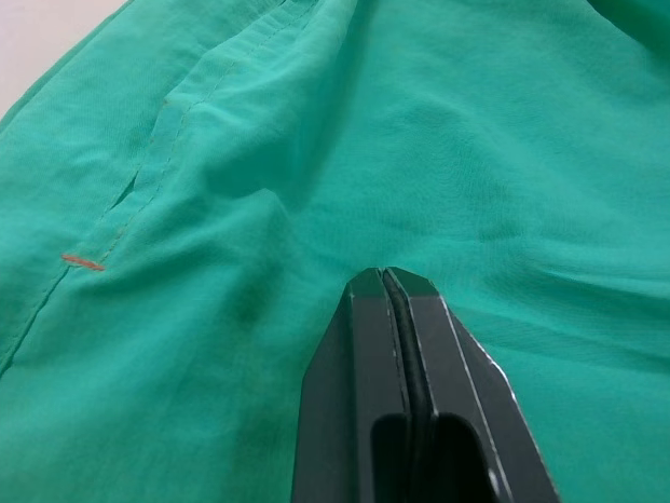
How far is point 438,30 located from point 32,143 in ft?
0.401

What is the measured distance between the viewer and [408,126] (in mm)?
120

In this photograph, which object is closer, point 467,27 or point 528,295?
point 528,295

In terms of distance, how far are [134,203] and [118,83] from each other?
0.042 meters

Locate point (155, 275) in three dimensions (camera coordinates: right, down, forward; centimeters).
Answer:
(-3.5, 0.5, 8.4)

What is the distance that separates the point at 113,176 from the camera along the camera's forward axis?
9.7 centimetres

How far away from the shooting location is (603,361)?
8.9 centimetres

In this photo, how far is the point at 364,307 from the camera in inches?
2.80

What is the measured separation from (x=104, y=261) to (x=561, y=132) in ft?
0.407

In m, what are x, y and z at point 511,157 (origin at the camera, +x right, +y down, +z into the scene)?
(0.048, -0.026, 0.115)

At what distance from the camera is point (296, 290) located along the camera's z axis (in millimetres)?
94

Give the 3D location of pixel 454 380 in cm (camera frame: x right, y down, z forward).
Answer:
(1.7, 1.8, 6.1)

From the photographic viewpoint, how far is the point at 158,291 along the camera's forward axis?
0.272ft

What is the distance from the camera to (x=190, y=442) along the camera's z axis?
0.071 metres

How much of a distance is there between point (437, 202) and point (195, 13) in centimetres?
9.3

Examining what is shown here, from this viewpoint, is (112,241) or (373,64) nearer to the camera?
(112,241)

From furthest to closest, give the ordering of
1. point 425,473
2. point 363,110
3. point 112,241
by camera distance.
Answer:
point 363,110, point 112,241, point 425,473

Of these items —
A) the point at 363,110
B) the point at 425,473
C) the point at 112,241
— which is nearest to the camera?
the point at 425,473

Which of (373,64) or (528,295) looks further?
(373,64)

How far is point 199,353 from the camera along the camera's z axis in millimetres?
77

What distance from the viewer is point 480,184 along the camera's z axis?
0.110 m

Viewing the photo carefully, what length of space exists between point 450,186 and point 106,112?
0.297 feet

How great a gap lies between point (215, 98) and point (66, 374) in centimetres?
7.2
